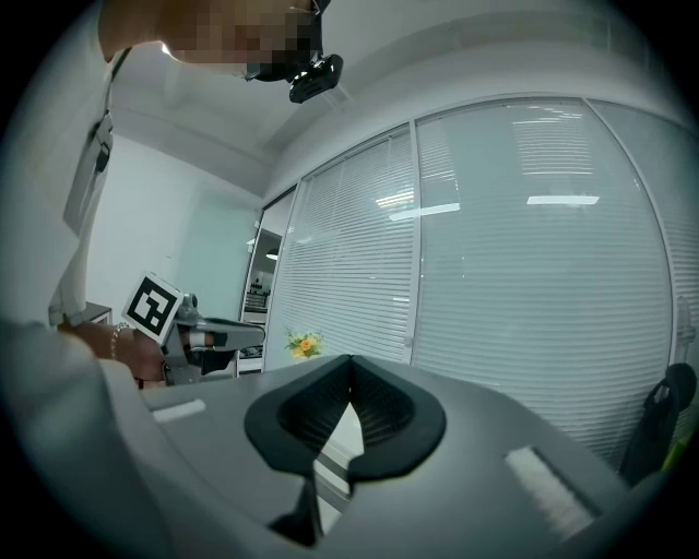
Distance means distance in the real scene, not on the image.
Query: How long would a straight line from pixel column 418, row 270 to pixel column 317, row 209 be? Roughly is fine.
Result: 87 cm
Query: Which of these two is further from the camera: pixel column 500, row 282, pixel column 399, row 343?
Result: Pixel column 399, row 343
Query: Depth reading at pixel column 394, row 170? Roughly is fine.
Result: 78 cm
